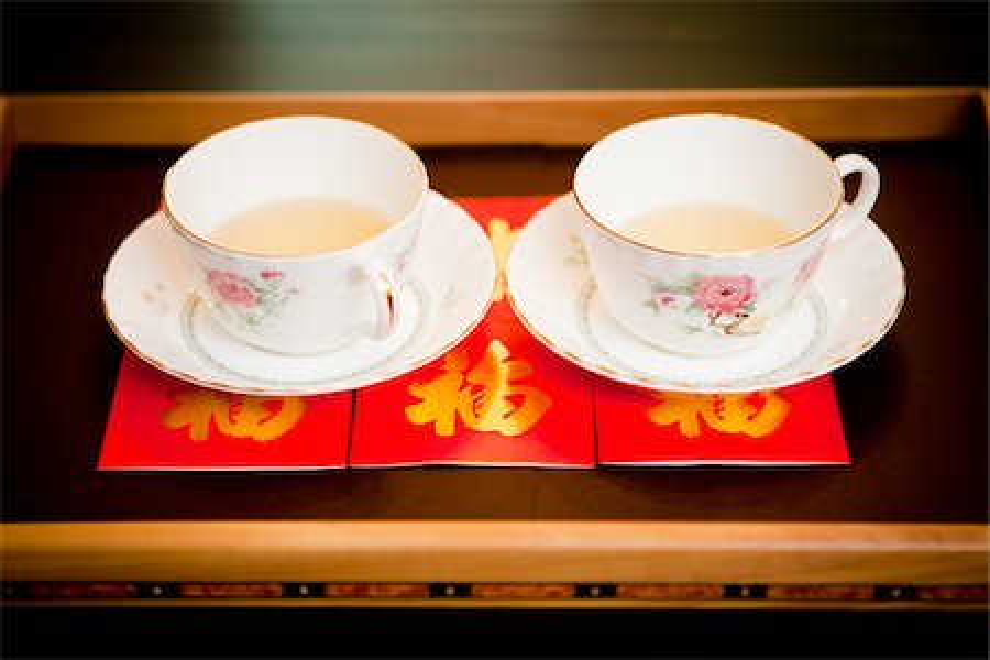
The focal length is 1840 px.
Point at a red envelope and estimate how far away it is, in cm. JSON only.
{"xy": [482, 390], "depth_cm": 68.2}
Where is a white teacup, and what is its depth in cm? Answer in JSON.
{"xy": [711, 225], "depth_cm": 70.8}
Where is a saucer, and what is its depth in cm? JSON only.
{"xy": [766, 366], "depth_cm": 66.9}
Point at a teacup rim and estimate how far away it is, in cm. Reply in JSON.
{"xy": [713, 254], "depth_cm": 65.0}
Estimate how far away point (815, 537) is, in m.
0.618
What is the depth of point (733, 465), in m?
0.649
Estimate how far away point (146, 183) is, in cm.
79.9
